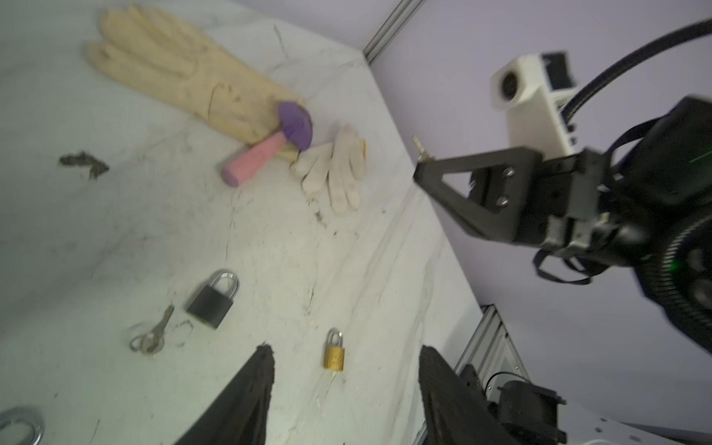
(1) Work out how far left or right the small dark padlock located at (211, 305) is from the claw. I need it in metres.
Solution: left by 0.132
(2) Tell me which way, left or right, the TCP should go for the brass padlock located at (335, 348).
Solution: left
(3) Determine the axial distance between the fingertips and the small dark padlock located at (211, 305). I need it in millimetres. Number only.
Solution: 124
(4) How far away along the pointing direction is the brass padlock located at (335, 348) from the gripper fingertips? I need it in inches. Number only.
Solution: 6.0
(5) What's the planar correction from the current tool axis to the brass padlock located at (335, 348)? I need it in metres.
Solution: left by 0.016, then down by 0.188
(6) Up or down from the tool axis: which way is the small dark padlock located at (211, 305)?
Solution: down
